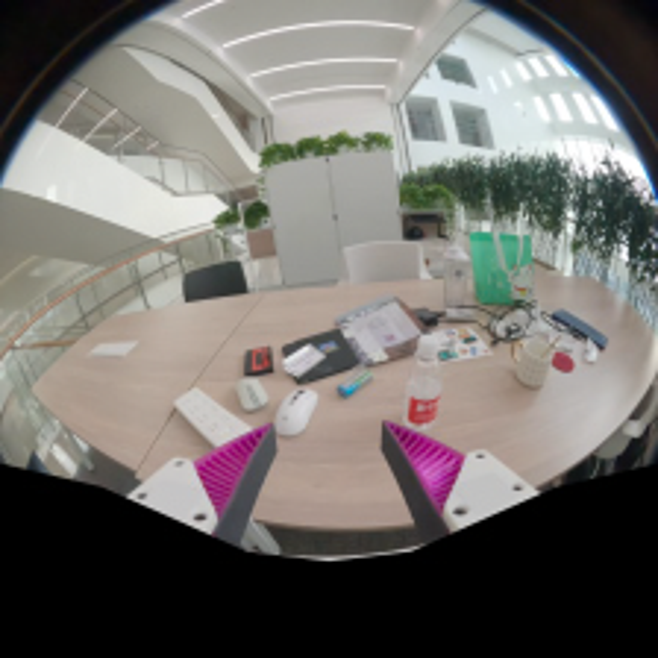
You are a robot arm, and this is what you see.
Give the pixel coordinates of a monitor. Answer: I can't tell, because I don't see any monitor.
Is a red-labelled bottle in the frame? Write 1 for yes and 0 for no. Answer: 1
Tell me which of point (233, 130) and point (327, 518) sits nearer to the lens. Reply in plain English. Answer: It looks like point (327, 518) is nearer.
